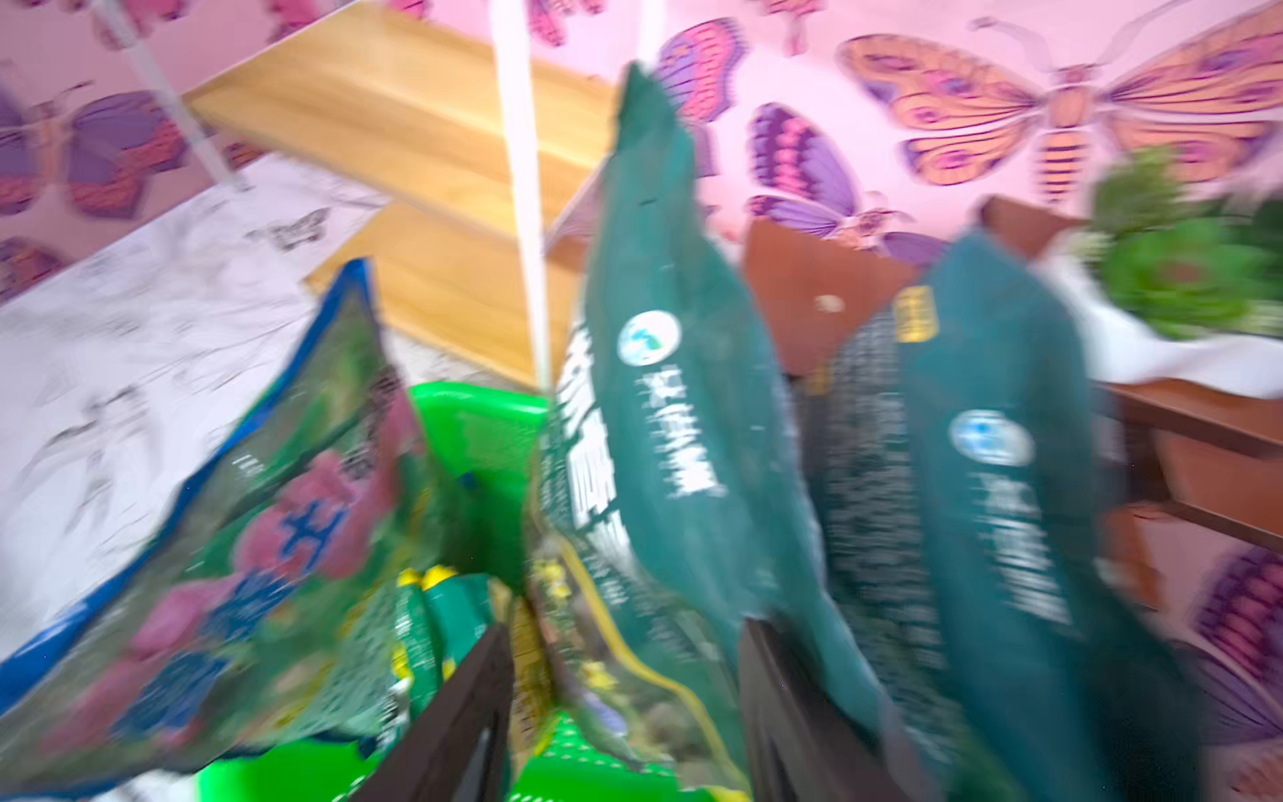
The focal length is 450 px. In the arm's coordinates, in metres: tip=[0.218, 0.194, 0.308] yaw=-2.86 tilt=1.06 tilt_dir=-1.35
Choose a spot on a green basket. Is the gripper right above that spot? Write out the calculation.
Green basket: at (483, 424)
Spot straight below the gripper: (608, 679)
Offset right in the picture ≈ -0.102 m
Offset up in the picture ≈ 0.177 m
Picture right, in the arm's axes = (cos(yaw), sin(yaw)) = (cos(-2.86), sin(-2.86)) = (-0.961, -0.278)
Picture up, in the arm's axes = (-sin(yaw), cos(yaw)) = (0.278, -0.961)
Move = offset right × picture right + offset up × picture up = -0.102 × (-0.961, -0.278) + 0.177 × (0.278, -0.961) = (0.147, -0.142) m
New position = tip + move = (0.218, 0.194) + (0.147, -0.142) = (0.365, 0.052) m
Distance to move = √(0.147² + (-0.142)²) = 0.204 m
Lined up (within 0.02 m)? 0.204 ≥ 0.02, so no
